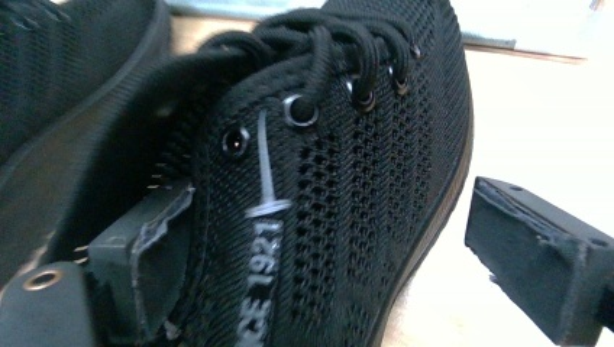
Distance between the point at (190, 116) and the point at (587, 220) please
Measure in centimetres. approximately 15.7 cm
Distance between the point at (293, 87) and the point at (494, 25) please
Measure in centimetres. approximately 16.8 cm
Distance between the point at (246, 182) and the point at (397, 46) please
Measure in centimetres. approximately 6.1 cm
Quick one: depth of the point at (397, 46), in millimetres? approximately 96 mm
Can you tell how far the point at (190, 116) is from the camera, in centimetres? approximately 8.8 cm
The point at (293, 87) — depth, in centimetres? approximately 8.5 cm
